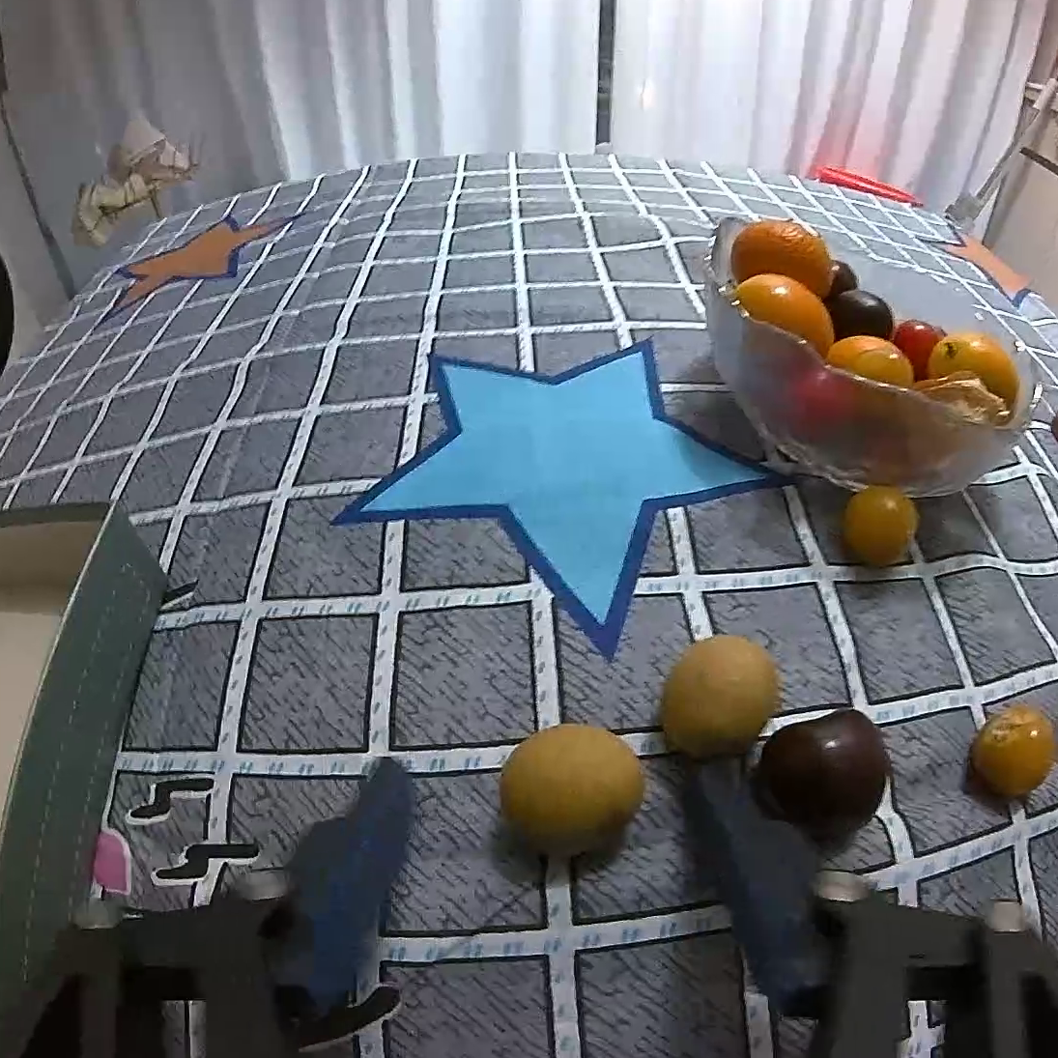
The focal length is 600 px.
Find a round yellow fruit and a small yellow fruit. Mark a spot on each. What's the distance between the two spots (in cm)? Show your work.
Round yellow fruit: at (571, 800), depth ≈ 10.3 cm
Small yellow fruit: at (879, 525), depth ≈ 14.7 cm
Gap in the image plane ≈ 10.5 cm
Depth gap = 14.7 − 10.3 = 4.4 cm
Straight-line distance = √(gap in the image plane² + depth gap²) = √(10.5² + 4.4²) = 11.4 cm
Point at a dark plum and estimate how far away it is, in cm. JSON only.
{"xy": [821, 772], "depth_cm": 10.7}
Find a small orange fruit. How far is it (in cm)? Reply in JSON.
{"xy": [1014, 749], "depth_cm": 10.9}
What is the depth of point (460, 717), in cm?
13.3
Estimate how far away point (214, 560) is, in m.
0.16
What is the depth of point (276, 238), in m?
0.30
